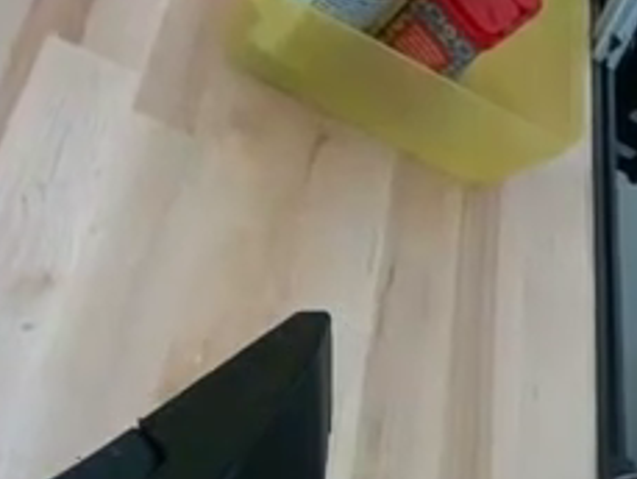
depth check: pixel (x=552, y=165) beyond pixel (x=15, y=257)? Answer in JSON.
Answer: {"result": true}
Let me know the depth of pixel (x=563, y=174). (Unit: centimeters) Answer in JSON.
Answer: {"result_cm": 53.3}
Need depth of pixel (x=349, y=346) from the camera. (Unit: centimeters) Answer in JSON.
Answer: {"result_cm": 41.4}
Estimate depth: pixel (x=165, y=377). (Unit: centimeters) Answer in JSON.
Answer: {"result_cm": 36.8}
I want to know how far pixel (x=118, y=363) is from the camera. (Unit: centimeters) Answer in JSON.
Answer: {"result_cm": 36.1}
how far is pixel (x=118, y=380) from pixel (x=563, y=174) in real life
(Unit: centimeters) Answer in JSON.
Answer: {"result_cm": 29.9}
